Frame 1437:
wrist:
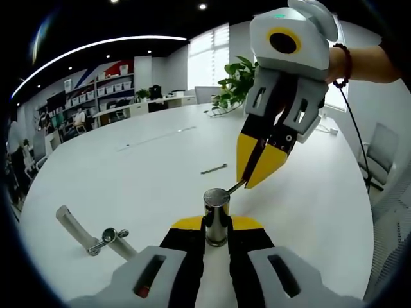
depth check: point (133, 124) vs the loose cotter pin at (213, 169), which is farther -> point (133, 124)
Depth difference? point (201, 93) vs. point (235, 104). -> 86.4 cm
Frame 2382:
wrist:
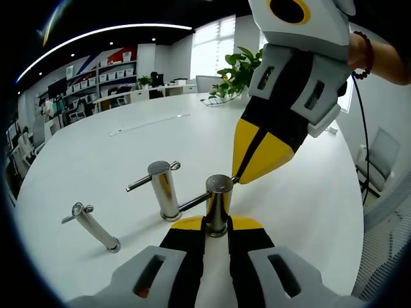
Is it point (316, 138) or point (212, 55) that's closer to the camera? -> point (316, 138)
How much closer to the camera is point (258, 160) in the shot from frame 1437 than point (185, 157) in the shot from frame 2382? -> 11.9 cm
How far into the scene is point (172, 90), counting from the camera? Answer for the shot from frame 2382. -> 321.7 cm
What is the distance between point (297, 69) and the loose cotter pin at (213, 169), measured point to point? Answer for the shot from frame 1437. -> 20.1 cm
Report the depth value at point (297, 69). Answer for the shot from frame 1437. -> 9.0 cm
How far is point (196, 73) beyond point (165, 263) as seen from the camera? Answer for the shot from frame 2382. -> 361.6 cm
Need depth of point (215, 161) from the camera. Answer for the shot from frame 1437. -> 27.2 cm
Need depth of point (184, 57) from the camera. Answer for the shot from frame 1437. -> 379.1 cm
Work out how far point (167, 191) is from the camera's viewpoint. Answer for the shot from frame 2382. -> 10.8 cm
